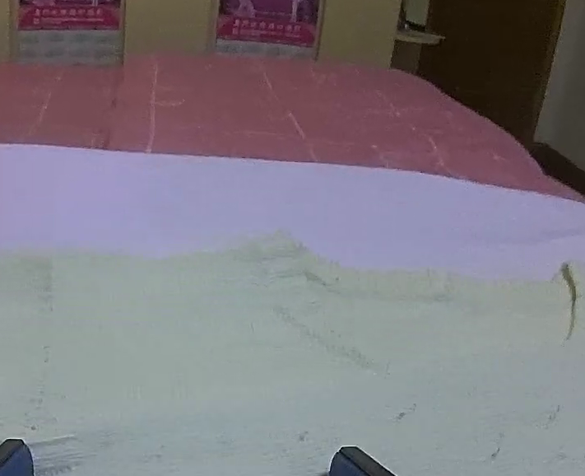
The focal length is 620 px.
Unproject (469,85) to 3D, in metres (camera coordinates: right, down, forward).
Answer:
(0.952, -0.813, 3.113)

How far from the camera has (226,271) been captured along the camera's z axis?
193mm

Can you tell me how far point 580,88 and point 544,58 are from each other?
26.0 centimetres

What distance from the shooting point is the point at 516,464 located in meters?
0.144

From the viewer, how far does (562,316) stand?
0.210m

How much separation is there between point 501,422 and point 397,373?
1.30 inches

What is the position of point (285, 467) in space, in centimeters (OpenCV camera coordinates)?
(-0.1, 5.1, 13.3)

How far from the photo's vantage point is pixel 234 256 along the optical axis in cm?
20.2

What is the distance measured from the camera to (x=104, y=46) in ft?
7.071

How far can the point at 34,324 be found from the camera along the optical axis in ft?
0.503

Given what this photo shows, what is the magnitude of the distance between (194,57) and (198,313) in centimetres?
160.5

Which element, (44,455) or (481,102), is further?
(481,102)

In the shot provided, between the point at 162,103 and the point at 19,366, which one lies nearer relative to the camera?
the point at 19,366

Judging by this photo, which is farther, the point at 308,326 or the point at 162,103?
the point at 162,103

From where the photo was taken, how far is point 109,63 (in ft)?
7.179

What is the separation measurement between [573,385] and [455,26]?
3086 millimetres

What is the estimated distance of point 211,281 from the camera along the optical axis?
18.7 centimetres

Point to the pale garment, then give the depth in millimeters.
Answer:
(183, 366), 154 millimeters
